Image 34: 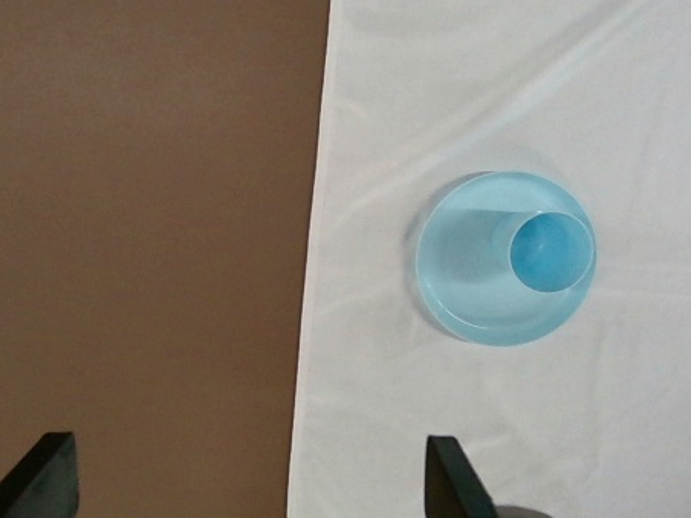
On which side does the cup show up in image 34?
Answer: Right
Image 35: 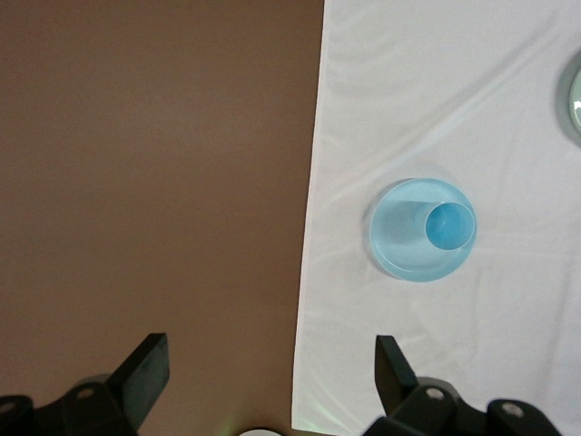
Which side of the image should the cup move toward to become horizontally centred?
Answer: Left
